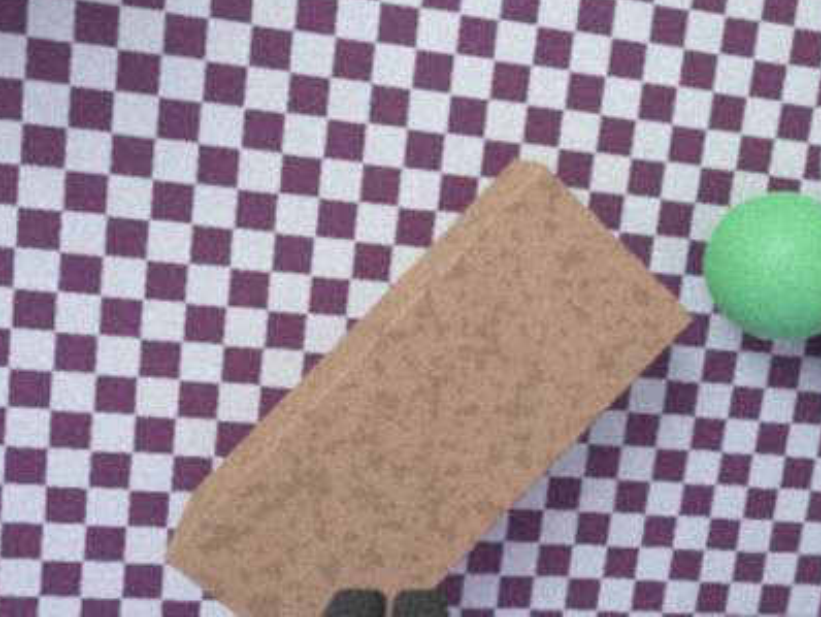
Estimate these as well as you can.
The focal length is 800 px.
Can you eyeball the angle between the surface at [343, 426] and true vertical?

90°

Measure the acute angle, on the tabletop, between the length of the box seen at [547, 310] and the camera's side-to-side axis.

46°

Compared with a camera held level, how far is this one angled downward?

77°

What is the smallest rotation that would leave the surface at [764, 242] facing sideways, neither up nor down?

41°

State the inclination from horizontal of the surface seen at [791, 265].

25°

